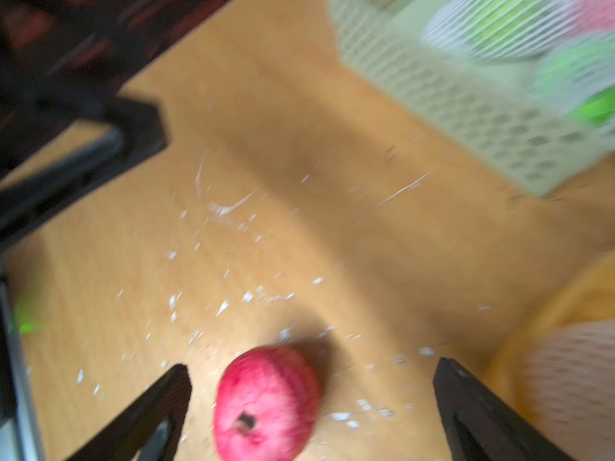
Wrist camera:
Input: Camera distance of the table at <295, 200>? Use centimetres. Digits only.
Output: 28.0
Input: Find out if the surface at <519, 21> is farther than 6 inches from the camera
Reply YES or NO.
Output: YES
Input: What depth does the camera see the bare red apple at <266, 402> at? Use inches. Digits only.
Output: 6.3
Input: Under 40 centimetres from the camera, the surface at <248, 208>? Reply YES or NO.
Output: YES
